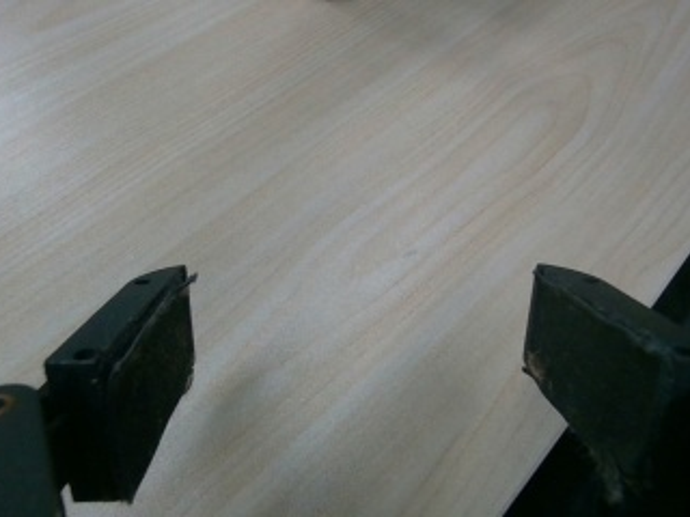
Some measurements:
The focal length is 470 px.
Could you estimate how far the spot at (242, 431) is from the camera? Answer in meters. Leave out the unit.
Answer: 0.113
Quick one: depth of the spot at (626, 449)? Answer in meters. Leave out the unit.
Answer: 0.072
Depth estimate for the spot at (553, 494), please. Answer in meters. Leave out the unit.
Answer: 0.109
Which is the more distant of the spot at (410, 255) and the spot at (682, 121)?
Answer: spot at (682, 121)
